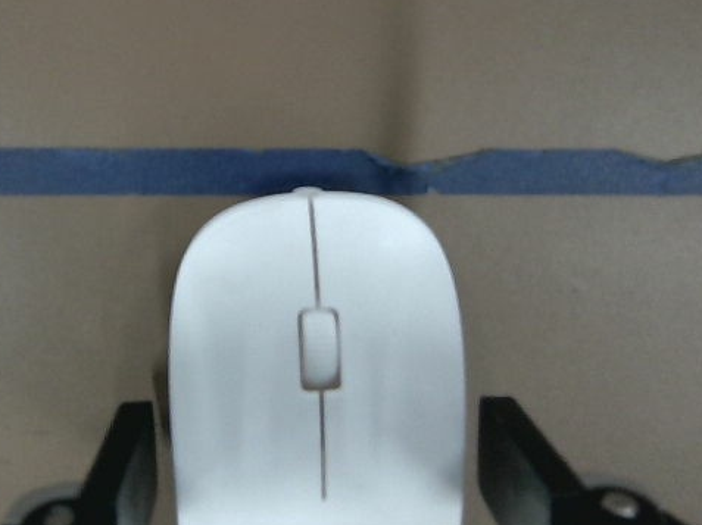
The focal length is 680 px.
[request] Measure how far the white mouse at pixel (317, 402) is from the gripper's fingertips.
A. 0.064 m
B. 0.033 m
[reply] B
